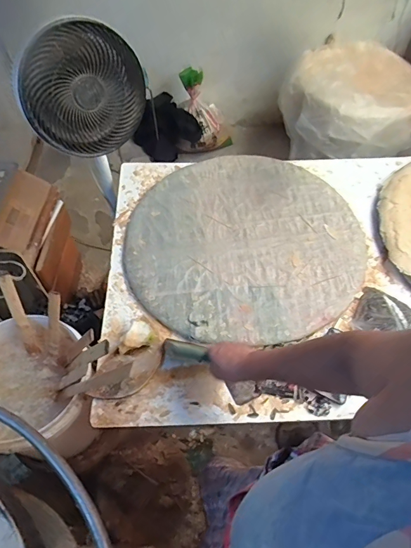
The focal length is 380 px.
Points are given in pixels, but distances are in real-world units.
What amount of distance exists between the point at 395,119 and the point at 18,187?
1448 mm

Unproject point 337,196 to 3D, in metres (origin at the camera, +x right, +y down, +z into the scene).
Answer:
(0.380, -0.223, 1.103)

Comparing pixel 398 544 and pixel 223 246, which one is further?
pixel 223 246

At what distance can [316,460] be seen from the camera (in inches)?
12.01

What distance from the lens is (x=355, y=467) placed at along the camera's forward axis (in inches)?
10.49

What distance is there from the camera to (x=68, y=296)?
156.5 cm

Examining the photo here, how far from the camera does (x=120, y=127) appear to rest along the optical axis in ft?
3.112

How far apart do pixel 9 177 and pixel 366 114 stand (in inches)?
54.54

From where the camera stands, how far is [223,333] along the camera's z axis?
2.825 feet

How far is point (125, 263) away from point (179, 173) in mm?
351

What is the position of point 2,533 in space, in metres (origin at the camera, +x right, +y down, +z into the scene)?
(-0.272, 0.348, 0.513)

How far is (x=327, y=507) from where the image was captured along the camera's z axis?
265 mm

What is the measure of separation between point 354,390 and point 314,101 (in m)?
1.493

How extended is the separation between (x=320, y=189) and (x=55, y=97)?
734 mm

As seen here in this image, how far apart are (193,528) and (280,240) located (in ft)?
3.156

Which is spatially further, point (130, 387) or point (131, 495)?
point (131, 495)

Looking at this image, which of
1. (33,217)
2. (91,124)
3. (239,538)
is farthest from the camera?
(33,217)

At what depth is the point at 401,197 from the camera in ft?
3.397

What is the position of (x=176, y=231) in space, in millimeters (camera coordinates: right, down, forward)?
(-79, -114, 1018)

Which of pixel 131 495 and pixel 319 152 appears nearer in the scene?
pixel 131 495

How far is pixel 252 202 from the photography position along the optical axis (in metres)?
1.085

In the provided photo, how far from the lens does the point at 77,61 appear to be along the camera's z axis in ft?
2.697

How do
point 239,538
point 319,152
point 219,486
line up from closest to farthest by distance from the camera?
point 239,538 < point 219,486 < point 319,152
